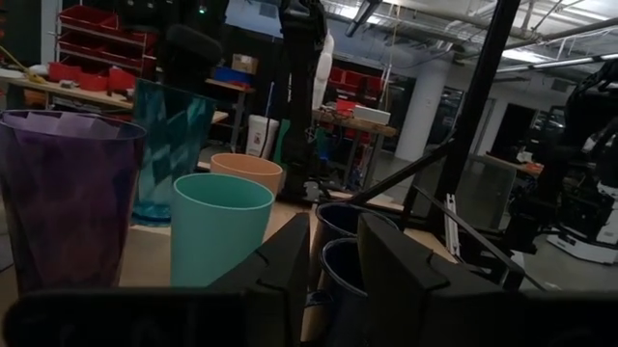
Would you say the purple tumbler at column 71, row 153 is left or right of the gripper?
Left
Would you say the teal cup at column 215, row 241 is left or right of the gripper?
Left
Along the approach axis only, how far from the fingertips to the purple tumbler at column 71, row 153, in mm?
96 millimeters
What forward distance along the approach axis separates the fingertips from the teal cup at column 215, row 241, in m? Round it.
0.10 meters
